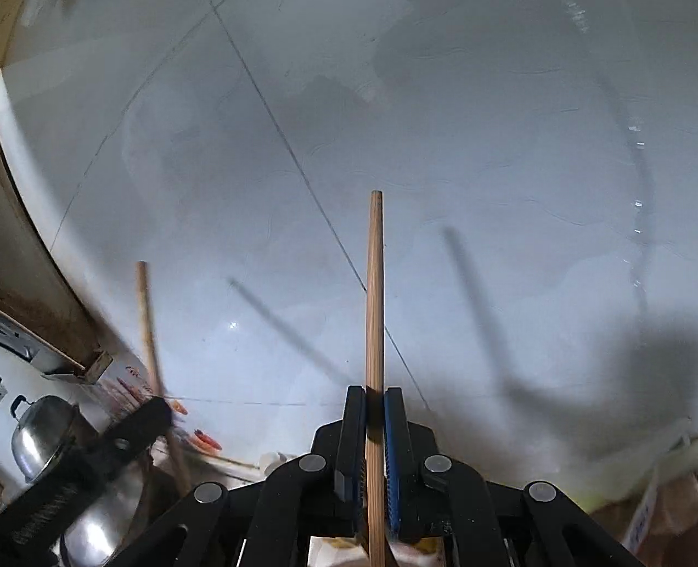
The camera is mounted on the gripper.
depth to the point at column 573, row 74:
3.6in
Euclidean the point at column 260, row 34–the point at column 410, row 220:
4.6in
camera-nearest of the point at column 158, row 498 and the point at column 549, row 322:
the point at column 549, row 322
